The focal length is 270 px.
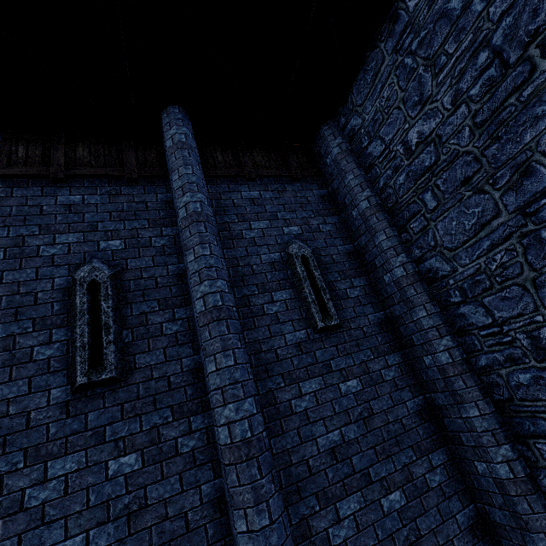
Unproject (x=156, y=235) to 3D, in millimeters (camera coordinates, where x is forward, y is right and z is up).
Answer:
(4582, -1955, 623)

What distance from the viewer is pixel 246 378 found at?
10.5 ft

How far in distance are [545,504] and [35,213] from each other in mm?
8064

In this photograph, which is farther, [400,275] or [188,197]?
[400,275]

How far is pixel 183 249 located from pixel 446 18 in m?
4.96

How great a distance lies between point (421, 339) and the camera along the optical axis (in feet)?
14.7

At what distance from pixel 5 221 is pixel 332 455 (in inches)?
228

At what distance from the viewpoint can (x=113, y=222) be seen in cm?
448

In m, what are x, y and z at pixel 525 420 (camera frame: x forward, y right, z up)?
(3.57, 3.29, -1.92)

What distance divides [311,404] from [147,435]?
7.24ft

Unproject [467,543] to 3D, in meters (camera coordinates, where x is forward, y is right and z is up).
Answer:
(3.72, 2.66, -3.69)

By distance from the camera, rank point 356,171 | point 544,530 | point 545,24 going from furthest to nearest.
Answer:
point 356,171
point 544,530
point 545,24

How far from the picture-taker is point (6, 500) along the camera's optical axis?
2762 mm

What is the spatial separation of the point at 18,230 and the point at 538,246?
691 cm

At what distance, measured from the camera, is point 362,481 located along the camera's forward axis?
3.72 meters

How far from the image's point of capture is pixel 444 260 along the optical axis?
4309mm

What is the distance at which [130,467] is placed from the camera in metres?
3.14

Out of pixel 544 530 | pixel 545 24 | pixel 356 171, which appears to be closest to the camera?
pixel 545 24

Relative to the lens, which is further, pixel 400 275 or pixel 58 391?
pixel 400 275

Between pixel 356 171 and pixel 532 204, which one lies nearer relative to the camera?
pixel 532 204

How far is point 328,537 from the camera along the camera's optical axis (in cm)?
333

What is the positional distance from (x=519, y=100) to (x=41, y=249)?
6.53 m

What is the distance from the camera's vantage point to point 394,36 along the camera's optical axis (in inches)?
181
